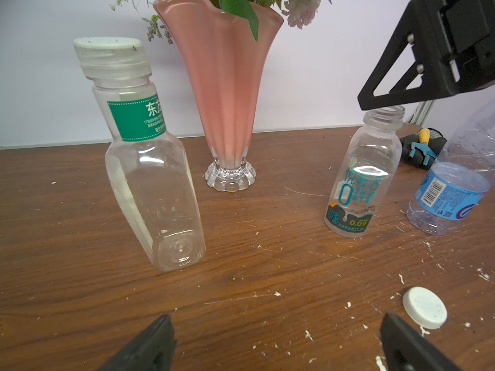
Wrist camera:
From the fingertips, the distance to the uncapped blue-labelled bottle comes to 30 centimetres.
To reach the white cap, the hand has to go right.
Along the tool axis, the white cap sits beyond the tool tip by 9 centimetres.
